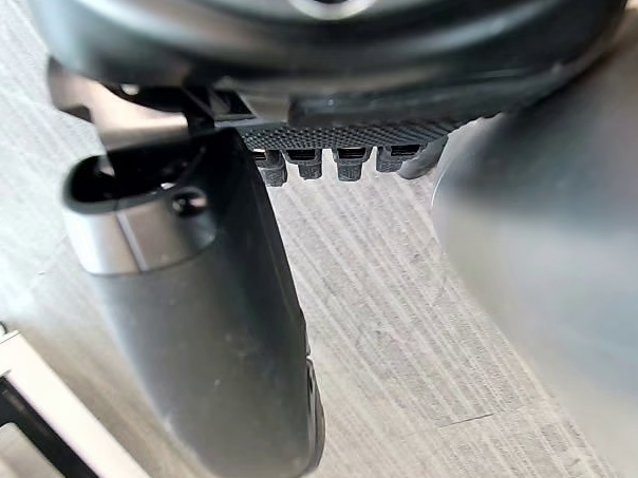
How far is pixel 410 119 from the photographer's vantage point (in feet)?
0.213

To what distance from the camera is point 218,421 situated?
0.214ft

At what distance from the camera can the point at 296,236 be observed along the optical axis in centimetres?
76.4

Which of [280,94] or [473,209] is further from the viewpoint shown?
[473,209]

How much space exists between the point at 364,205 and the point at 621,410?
0.628m

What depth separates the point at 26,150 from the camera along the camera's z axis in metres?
0.917

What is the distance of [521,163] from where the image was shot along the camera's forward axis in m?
0.080

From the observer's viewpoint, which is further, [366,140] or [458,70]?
[366,140]

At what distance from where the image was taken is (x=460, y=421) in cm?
79.8

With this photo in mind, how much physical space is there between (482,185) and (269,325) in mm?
74

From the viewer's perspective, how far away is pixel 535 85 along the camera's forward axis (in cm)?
5.2

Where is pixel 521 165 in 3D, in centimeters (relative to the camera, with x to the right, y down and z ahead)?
(5.1, -1.8, 8.0)

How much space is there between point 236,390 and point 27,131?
3.903ft

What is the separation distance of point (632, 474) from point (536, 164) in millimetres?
87

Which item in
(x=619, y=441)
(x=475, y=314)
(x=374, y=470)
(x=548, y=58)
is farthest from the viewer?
(x=374, y=470)

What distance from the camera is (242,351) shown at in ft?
0.199

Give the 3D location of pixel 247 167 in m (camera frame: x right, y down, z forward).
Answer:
(-0.015, -0.015, 0.066)

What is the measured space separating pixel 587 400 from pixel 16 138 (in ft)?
4.229

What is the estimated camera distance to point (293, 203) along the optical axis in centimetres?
73.6

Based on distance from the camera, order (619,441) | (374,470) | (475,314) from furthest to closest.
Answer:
(374,470) → (475,314) → (619,441)

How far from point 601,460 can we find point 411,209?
74.2 centimetres

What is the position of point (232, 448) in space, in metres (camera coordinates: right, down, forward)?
(-0.019, 0.046, 0.070)
